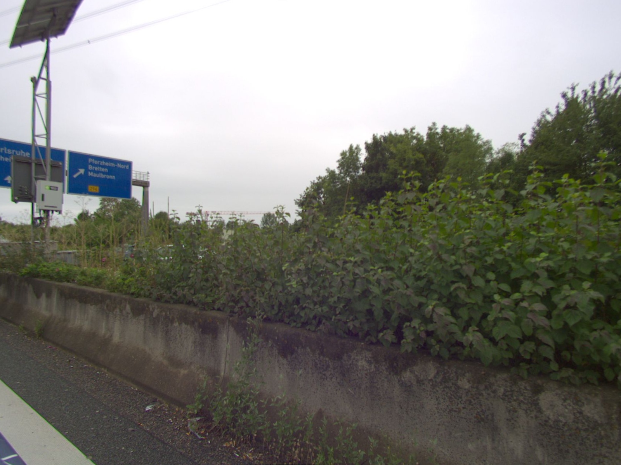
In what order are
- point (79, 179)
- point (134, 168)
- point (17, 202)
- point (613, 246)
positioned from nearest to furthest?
point (613, 246)
point (17, 202)
point (79, 179)
point (134, 168)

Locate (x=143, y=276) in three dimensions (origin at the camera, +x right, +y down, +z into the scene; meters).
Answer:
(-2.02, 0.52, 4.57)

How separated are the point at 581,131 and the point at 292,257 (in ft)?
86.0

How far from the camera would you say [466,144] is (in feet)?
90.9

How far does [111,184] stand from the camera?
40.4 m

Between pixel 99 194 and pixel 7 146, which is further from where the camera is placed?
pixel 99 194

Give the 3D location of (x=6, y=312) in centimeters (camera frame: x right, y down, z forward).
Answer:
(-549, 141, 665)

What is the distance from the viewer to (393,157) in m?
36.1

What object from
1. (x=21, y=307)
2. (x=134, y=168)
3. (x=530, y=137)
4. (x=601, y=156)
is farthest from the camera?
(x=134, y=168)

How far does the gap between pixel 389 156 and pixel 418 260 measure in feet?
128

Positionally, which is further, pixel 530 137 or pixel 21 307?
pixel 530 137

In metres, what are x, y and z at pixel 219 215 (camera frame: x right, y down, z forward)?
(-0.89, -0.17, 3.75)

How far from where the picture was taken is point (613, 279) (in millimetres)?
1979

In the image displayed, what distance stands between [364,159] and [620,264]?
40.5 m

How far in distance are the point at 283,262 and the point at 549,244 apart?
1988 millimetres

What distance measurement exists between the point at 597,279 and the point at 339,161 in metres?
36.0

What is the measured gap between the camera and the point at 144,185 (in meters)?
43.9

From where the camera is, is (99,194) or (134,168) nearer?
(99,194)

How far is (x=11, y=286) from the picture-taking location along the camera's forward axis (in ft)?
22.7

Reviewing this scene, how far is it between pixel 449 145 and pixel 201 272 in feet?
115

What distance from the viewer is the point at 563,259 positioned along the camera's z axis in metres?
2.02

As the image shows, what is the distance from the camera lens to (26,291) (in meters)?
6.38

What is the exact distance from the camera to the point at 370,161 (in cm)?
3642
